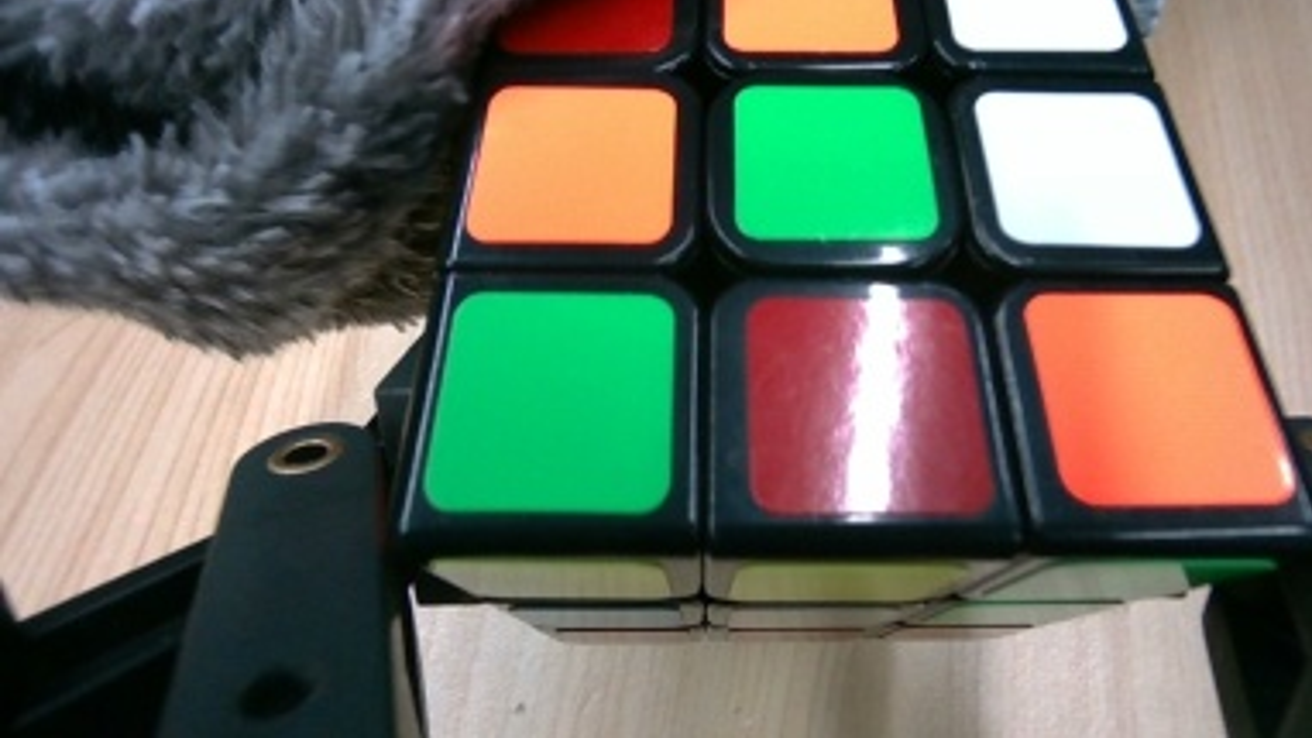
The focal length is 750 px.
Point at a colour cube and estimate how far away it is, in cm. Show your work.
Pixel: (846, 393)
Edge pixels: (441, 286), (1227, 286)
Size in the image = 1227 - 441 = 786 px
Actual size ≈ 7.1 cm
Distance = focal length × actual size / size in the image = 750 × 7.1 / 786 = 6.8 cm
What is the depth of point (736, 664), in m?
0.145
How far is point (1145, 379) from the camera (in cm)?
6.3
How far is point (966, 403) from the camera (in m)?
0.062
